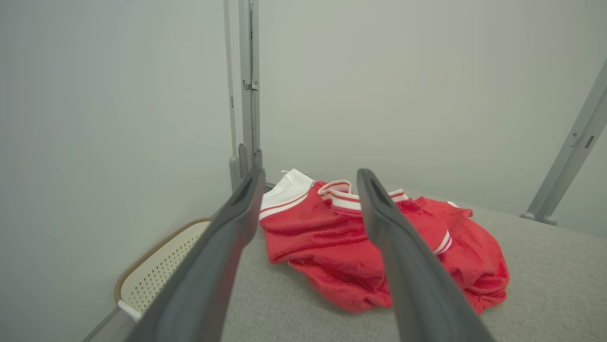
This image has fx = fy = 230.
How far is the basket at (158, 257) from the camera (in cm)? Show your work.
True span ≈ 23.3 cm
Edge pixels: (121, 309), (181, 227)
Apparent span = sqrt((181 - 121)^2 + (309 - 227)^2) = 102 px
Distance = focal length * true span / apparent span = 230 * 23.3 / 102 = 52.5 cm
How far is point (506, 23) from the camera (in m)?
0.554
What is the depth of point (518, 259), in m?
0.334
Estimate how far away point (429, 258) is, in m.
0.065
